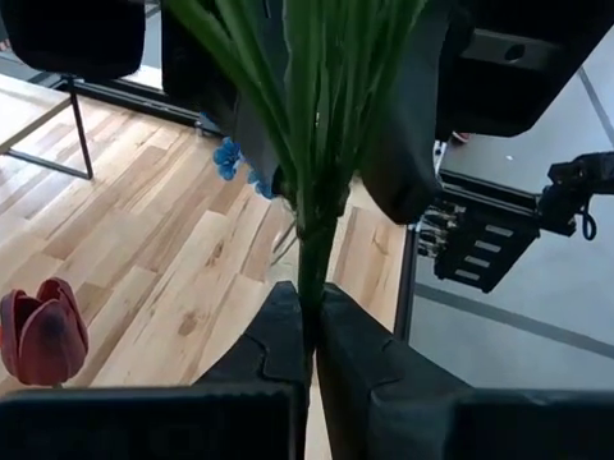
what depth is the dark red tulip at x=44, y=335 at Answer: Around 162 mm.
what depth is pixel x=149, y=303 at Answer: Around 514 mm.
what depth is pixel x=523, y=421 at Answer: Around 36 mm.
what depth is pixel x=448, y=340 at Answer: Around 1594 mm.
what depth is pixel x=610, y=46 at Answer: Around 4328 mm.
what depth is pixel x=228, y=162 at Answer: Around 336 mm.
